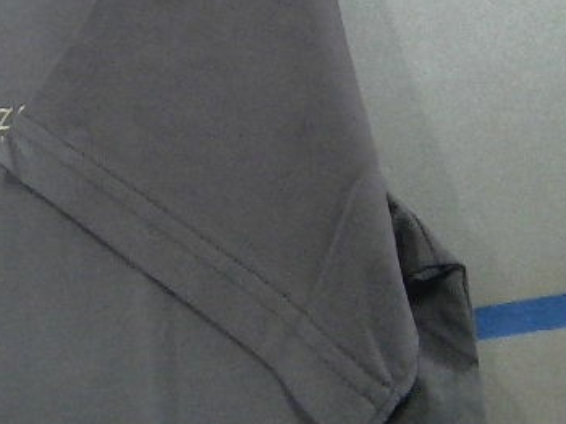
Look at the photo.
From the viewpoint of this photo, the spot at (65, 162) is 11.1 inches away.
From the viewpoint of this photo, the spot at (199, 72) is 10.8 inches away.
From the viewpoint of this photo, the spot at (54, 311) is 10.9 inches away.
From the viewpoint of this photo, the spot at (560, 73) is 9.9 inches away.
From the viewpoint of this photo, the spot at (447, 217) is 10.0 inches away.
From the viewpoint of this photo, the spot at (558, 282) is 9.6 inches away.
